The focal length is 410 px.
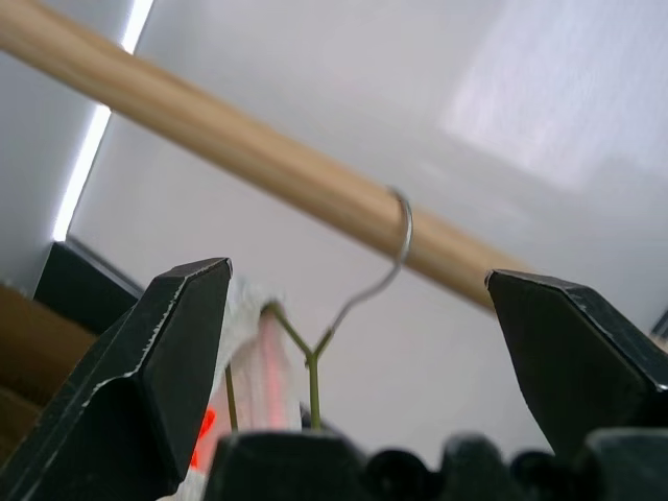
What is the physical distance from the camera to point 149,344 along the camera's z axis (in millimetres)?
62

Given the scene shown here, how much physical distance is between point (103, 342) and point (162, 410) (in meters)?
0.01

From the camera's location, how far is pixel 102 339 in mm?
65

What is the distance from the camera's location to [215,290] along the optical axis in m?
0.09

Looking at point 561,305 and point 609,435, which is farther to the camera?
point 561,305

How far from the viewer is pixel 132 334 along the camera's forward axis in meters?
0.07

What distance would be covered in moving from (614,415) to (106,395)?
0.254ft

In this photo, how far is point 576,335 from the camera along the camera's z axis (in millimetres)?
72

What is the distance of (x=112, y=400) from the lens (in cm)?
5.8

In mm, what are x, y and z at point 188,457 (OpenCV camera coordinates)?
(-25, 37, 72)

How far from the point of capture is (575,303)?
73 mm

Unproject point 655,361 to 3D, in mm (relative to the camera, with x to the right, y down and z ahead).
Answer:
(50, 17, 62)

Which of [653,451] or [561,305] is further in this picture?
[561,305]

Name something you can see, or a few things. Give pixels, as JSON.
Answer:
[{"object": "wire hanger", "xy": [312, 358]}, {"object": "wooden rail", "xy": [240, 157]}]

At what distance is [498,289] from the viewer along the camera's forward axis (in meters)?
0.10

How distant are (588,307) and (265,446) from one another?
0.196ft
